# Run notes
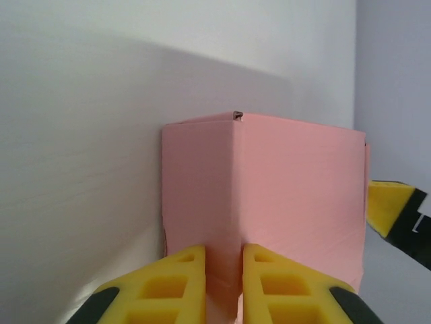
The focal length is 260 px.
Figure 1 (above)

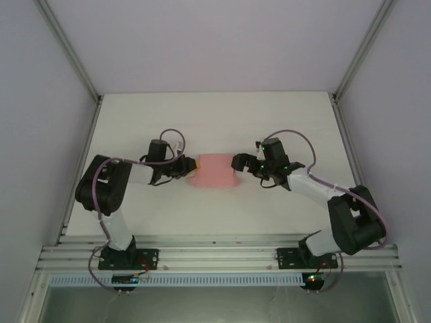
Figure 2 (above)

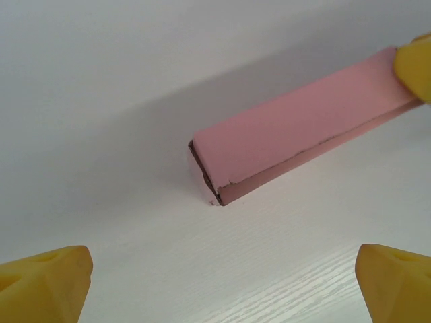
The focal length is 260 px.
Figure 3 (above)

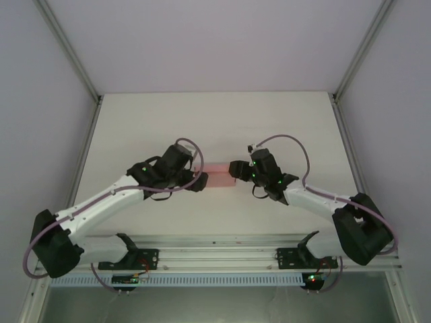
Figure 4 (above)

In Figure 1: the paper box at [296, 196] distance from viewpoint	127 millimeters
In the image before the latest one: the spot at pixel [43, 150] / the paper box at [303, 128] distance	225 millimeters
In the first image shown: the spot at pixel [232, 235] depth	88 millimeters
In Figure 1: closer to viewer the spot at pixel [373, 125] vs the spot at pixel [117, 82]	The spot at pixel [117, 82]
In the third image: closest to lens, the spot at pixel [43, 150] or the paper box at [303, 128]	The paper box at [303, 128]
